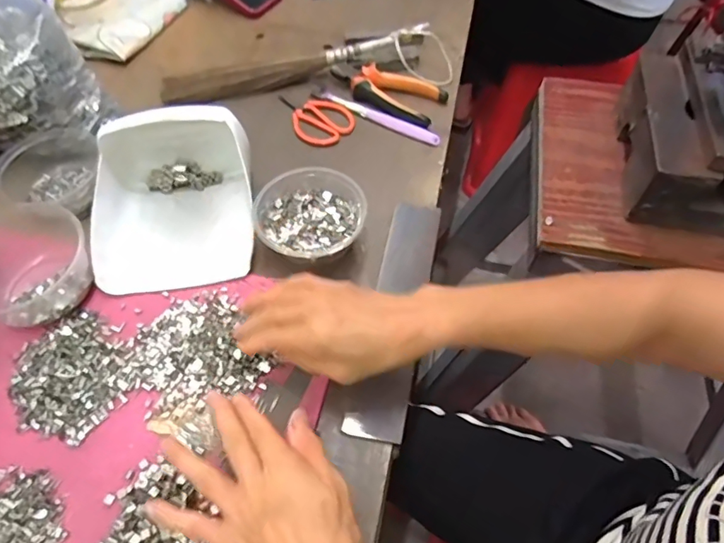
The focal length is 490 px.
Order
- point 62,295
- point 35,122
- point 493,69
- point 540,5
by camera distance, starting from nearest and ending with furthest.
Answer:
point 62,295, point 35,122, point 540,5, point 493,69

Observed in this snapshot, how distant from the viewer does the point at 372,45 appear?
644mm

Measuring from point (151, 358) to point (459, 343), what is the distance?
26.3 centimetres

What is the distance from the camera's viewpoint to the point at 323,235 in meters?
0.476

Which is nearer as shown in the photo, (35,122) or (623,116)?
(35,122)

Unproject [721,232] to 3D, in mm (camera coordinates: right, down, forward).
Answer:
(398, -43, 544)

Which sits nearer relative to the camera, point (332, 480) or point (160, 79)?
point (332, 480)

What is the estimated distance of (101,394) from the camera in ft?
1.344

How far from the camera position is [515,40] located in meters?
1.079

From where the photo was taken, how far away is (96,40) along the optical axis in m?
0.665

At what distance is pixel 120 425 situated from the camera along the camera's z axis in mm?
400

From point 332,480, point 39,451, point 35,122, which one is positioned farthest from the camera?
point 35,122

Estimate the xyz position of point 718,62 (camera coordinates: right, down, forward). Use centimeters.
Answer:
(35.8, -21.0, 49.4)

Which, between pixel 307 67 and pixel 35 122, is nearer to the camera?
pixel 35 122

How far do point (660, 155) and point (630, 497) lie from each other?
0.350 metres

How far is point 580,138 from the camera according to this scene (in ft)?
2.090

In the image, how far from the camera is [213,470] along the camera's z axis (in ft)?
1.120

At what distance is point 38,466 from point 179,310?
158mm

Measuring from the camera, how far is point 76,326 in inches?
17.24

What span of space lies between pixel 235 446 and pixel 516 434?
1.204 feet

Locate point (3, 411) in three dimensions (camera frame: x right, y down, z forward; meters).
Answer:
(-0.297, 0.116, 0.408)

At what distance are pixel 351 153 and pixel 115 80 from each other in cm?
33.9

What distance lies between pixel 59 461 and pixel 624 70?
4.117ft
